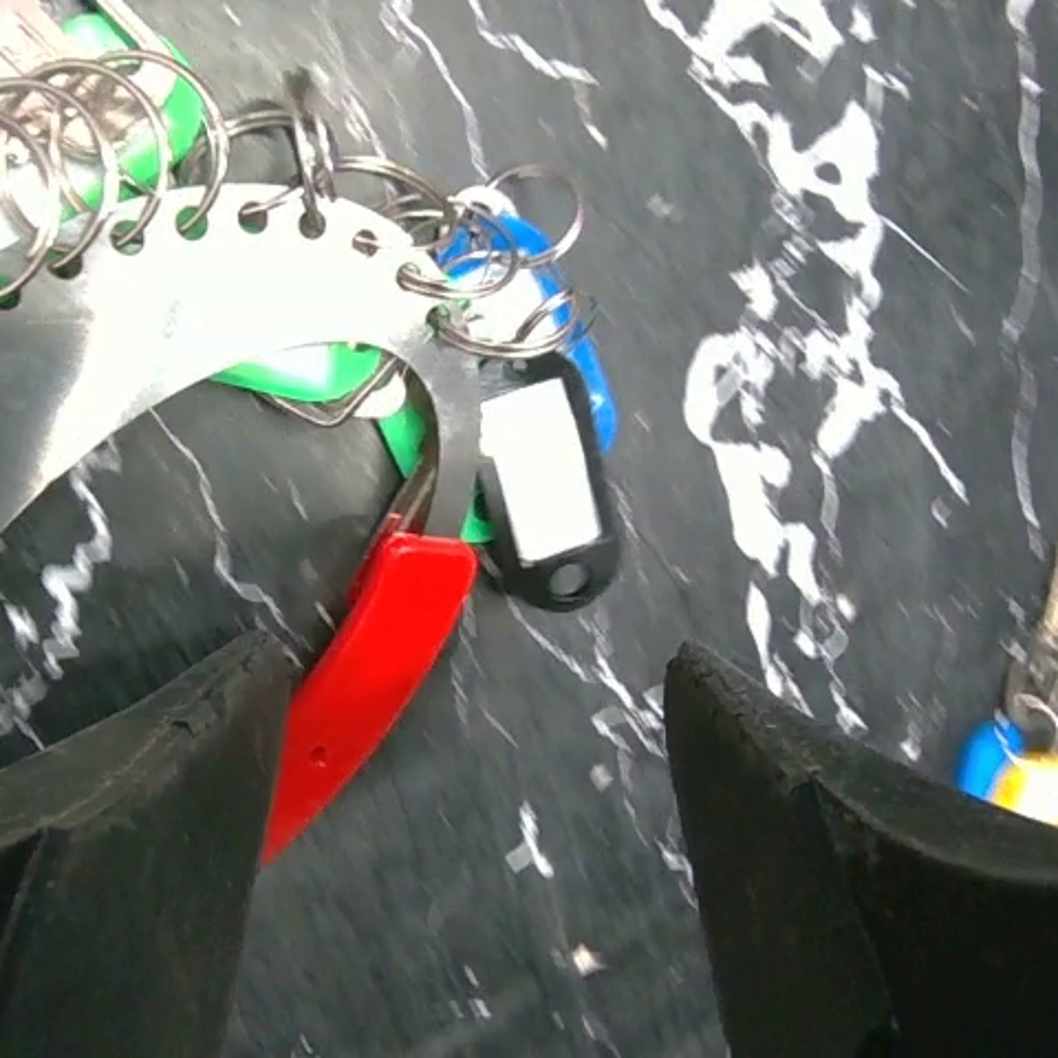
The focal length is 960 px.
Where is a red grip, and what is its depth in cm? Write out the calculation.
Pixel: (415, 583)
Edge pixels: (265, 863), (440, 539)
Span in the image = √((440 - 265)² + (863 - 539)²) = 368 px
Physical span ≈ 6.1 cm
Depth = focal length × physical span / span in the image = 960 × 6.1 / 368 = 15.9 cm
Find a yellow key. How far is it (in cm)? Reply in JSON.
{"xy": [1043, 781], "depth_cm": 26.7}
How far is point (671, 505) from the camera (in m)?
0.189
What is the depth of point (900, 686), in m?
0.236
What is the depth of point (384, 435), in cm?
15.5
